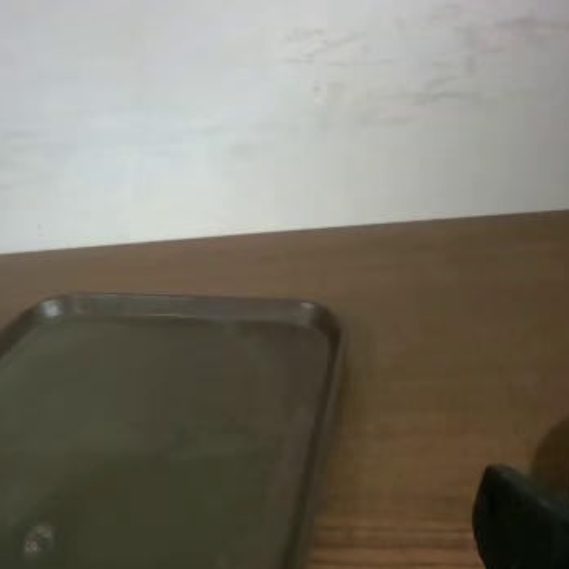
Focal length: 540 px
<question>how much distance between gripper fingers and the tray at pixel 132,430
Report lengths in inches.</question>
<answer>10.9</answer>
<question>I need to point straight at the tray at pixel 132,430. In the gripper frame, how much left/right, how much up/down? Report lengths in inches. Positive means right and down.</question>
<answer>(-2.3, 6.4)</answer>
